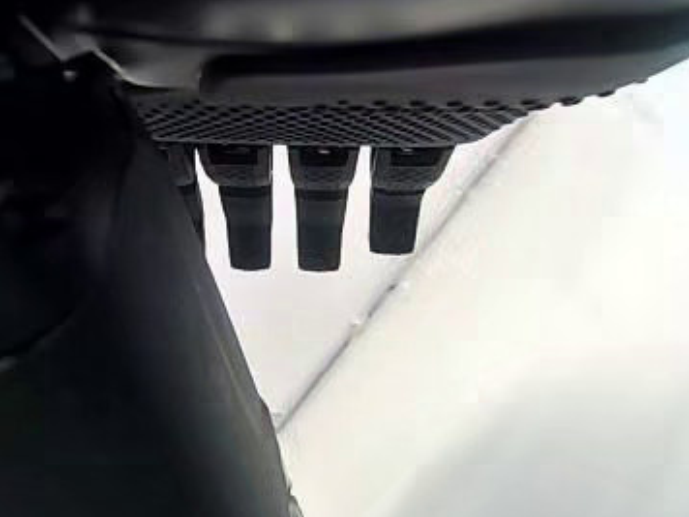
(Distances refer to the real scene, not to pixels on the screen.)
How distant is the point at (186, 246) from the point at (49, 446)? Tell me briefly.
27 millimetres or so.

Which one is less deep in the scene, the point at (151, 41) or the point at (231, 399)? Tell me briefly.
The point at (151, 41) sits closer.

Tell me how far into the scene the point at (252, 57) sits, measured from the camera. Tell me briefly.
Roughly 59 millimetres.

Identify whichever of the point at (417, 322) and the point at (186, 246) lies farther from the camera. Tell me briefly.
Looks like the point at (417, 322).

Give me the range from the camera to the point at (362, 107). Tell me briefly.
Approximately 77 millimetres.

